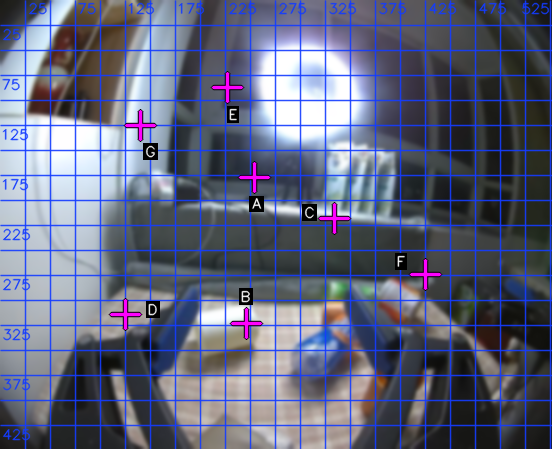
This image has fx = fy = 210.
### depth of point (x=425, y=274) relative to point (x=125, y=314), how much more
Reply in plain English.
Approximately 16.7 cm.

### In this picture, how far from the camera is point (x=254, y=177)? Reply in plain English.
The camera is 124.4 cm from point (x=254, y=177).

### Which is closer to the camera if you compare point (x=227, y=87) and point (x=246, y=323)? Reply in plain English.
Point (x=246, y=323) sits closer.

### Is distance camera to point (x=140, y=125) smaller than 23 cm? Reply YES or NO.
NO

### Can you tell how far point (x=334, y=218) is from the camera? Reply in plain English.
Looks like 49.0 cm.

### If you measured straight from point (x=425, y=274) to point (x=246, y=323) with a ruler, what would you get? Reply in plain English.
The distance is about 53.0 cm.

